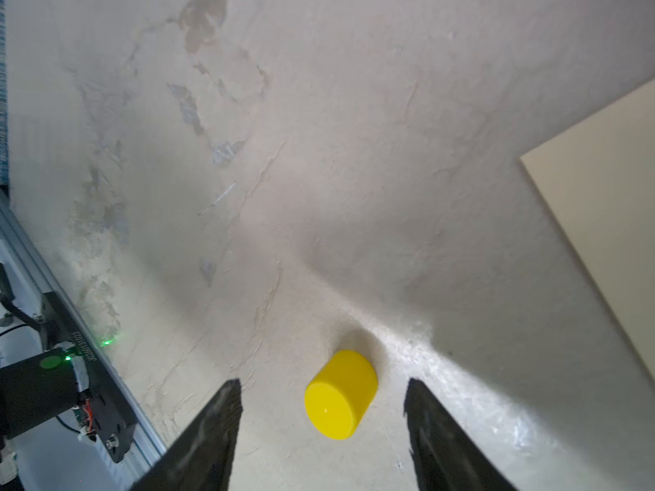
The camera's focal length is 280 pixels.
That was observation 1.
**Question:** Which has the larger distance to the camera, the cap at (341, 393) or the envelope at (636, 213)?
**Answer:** the cap

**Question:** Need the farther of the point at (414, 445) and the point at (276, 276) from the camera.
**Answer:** the point at (276, 276)

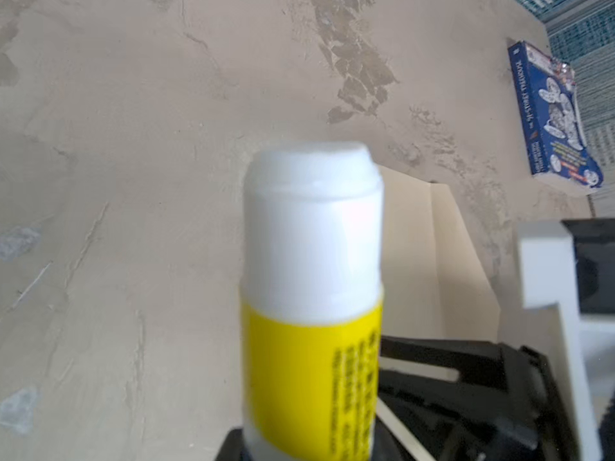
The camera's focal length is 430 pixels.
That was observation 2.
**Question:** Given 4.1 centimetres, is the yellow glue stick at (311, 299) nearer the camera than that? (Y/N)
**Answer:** N

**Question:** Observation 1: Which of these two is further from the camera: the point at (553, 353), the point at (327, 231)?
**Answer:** the point at (327, 231)

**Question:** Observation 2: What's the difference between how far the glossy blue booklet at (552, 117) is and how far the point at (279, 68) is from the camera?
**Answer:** 26.8 centimetres

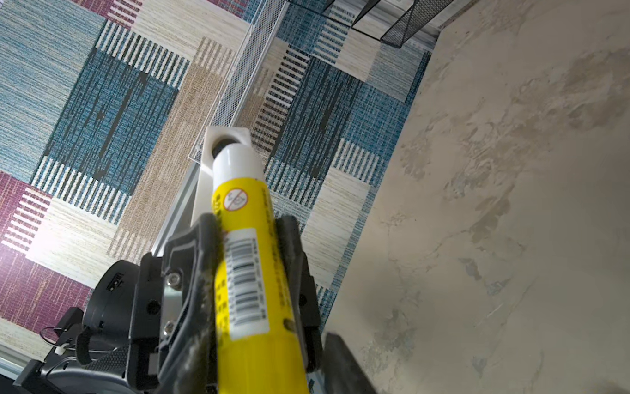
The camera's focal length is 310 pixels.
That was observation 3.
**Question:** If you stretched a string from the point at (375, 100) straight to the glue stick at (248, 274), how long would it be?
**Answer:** 74.4 centimetres

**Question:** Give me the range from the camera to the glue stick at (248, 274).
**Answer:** 9.9 centimetres

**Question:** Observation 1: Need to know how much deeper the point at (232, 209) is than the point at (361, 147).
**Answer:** 4.3 centimetres

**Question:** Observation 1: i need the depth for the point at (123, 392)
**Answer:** 27.0 centimetres

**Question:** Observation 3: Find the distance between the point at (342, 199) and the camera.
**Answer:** 77.1 centimetres

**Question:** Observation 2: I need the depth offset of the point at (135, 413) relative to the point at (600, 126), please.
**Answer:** -49.0 centimetres

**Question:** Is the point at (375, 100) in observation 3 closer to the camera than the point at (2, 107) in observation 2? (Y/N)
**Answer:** N

